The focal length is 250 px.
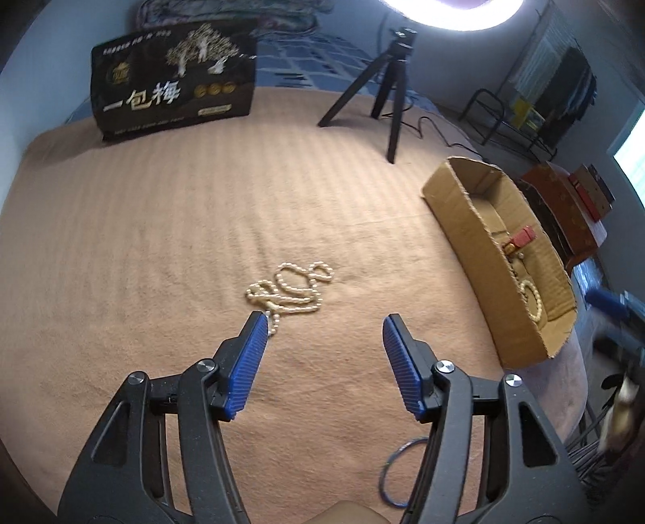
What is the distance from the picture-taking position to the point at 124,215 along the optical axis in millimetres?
188

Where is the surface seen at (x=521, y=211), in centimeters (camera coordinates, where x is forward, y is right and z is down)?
(29.5, 31.0, -6.8)

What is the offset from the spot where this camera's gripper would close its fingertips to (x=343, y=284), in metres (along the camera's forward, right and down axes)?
(0.081, 0.017, -0.009)

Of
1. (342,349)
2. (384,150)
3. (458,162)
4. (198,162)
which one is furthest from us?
(384,150)

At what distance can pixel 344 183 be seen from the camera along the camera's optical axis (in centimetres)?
28.0

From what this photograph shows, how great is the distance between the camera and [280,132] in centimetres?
30.9

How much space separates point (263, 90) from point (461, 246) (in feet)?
1.330

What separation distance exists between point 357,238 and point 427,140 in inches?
12.46

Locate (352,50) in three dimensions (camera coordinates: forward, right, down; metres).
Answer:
(0.832, 0.128, -0.914)

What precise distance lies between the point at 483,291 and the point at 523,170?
7.087ft

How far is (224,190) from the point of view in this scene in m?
0.234

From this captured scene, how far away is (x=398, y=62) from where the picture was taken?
0.819ft

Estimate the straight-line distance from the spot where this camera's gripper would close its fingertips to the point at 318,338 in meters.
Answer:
0.059

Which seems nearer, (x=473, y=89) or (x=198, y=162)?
(x=198, y=162)

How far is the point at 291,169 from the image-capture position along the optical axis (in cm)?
27.3

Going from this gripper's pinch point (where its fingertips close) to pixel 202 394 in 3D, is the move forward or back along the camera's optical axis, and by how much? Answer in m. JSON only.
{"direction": "back", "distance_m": 0.070}

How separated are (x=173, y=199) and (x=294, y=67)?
536 mm

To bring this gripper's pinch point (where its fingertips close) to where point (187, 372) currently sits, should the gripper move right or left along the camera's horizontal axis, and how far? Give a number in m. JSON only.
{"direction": "left", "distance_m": 0.046}

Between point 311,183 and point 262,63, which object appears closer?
point 311,183

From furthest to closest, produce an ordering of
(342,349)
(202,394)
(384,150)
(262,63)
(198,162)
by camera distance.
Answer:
(262,63), (384,150), (198,162), (342,349), (202,394)

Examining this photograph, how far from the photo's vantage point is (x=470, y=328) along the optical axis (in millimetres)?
219

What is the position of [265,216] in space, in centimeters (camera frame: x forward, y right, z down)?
(22.9, -5.5, -3.6)

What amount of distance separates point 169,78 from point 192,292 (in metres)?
0.275

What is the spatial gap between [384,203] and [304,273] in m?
0.135

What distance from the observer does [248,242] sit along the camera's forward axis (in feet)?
0.690

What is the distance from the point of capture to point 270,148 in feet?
0.934
